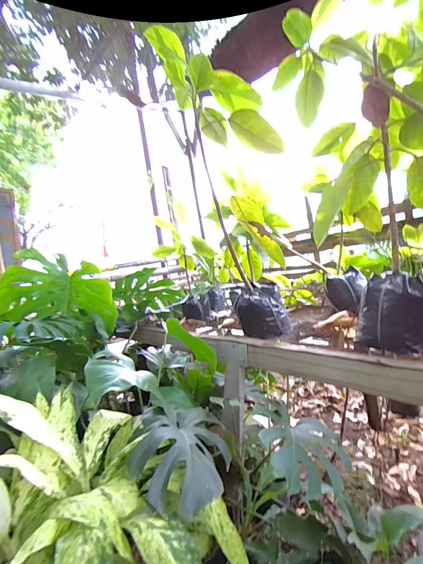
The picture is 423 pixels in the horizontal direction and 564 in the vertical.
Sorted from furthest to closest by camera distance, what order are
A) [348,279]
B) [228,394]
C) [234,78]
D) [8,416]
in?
1. [348,279]
2. [228,394]
3. [234,78]
4. [8,416]

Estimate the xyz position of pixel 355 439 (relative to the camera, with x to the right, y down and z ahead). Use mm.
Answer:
(753, 825, 1567)

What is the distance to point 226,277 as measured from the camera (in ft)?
7.328

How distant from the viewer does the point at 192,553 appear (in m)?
0.570

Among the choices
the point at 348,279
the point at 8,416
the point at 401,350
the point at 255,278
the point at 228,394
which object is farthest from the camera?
the point at 255,278

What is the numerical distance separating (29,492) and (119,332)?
1022 millimetres

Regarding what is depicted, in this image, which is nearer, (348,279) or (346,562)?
(346,562)

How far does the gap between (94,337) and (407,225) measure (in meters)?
1.841

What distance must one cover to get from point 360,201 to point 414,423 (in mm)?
1406

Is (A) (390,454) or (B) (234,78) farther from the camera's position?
(A) (390,454)

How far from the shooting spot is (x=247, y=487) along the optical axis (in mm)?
831

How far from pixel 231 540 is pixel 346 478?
36.60 inches

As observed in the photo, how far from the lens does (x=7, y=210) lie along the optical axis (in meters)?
2.086

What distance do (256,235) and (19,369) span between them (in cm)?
80.8

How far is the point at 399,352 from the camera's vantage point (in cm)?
75.0

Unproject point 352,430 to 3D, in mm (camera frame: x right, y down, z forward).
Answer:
(788, 827, 1672)

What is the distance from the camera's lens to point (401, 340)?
757 millimetres

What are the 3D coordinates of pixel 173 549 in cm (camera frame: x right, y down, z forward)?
(-7.1, 49.6, 55.7)

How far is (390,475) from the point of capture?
127.5 centimetres

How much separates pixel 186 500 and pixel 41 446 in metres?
0.341

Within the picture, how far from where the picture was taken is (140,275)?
1.885 m

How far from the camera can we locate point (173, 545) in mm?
562

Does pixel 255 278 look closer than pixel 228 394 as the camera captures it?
No
